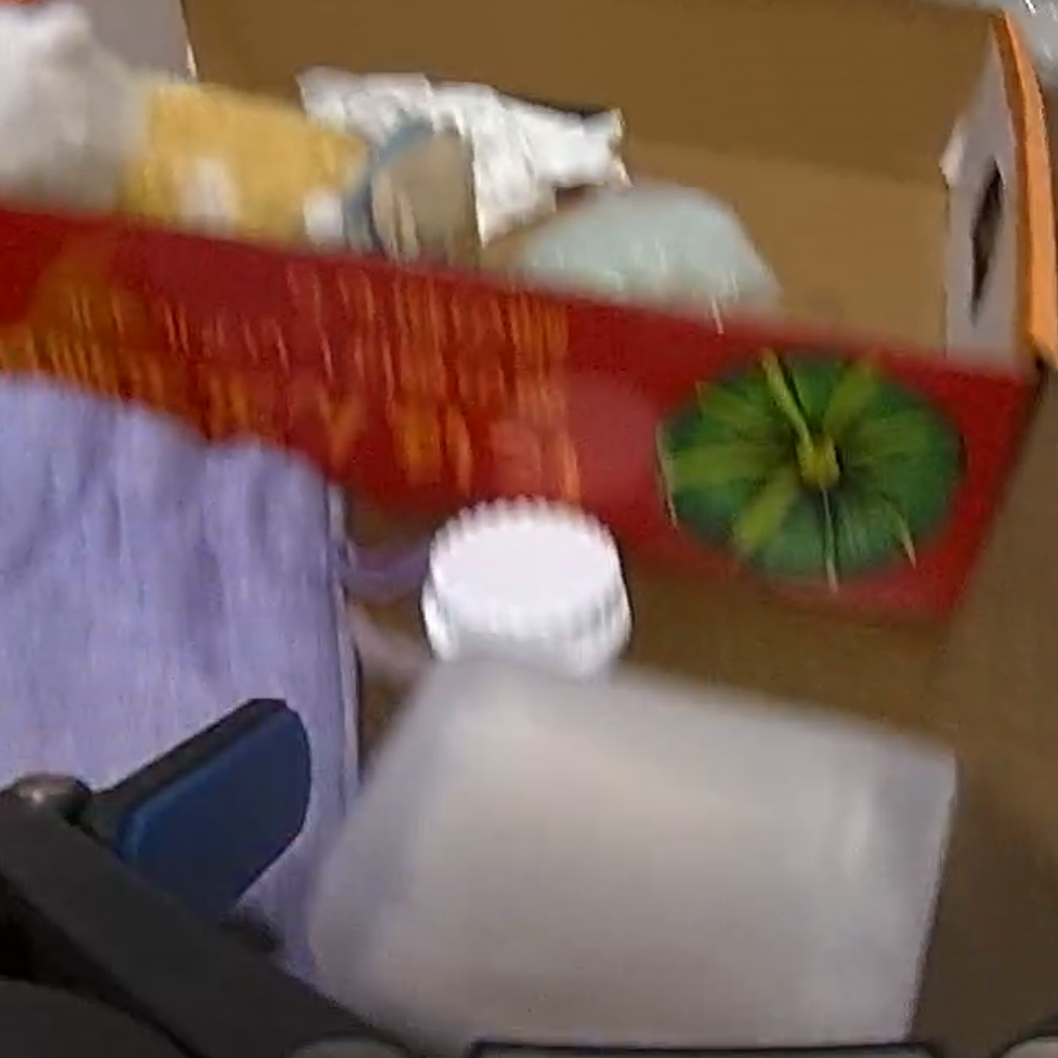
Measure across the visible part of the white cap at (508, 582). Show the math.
True size ≈ 3.9 cm
Opposite edges: (430, 573), (627, 597)
Size in pixels = sqrt((627 - 430)^2 + (597 - 573)^2) = 198 px
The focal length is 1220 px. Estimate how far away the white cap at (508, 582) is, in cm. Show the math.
Distance = focal length * true size / size in pixels = 1220 * 3.9 / 198 = 24.0 cm
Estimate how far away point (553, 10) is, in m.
0.42
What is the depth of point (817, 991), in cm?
15.1
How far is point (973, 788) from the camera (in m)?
0.23
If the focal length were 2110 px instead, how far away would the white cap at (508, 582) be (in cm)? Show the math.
Distance = focal length * true size / size in pixels = 2110 * 3.9 / 198 = 41.6 cm
